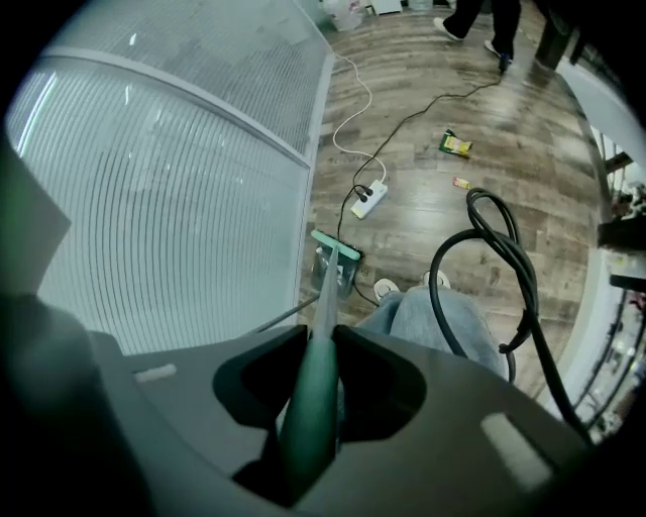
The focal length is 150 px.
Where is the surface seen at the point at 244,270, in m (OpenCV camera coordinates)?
(-0.352, 0.075, 0.632)

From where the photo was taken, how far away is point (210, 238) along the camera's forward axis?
1.579 feet

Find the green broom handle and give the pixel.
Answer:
(310,404)

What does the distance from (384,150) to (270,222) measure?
0.686 meters

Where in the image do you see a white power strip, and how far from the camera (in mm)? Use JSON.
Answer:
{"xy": [369, 199], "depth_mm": 689}

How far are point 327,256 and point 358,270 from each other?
0.188 m

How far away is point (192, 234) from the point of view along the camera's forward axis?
0.421m

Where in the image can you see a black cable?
(528, 288)

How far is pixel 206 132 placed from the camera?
370 mm

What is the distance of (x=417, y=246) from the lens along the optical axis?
614mm

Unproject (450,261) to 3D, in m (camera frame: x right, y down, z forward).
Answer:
(0.541, 0.033, 0.541)

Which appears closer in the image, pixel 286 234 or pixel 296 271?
pixel 286 234

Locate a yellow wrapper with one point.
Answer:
[457,144]

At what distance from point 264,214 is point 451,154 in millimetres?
925

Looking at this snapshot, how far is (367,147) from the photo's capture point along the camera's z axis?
2.326 feet

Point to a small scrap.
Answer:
(461, 183)

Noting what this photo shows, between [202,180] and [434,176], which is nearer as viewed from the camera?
[202,180]

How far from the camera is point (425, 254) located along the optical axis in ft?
1.955

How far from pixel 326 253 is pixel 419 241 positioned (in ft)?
1.546

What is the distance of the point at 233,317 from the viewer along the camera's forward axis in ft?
1.970

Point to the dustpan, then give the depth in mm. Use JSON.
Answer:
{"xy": [348, 273], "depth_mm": 769}

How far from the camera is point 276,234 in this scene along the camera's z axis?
30.01 inches

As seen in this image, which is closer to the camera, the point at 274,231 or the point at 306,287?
the point at 274,231
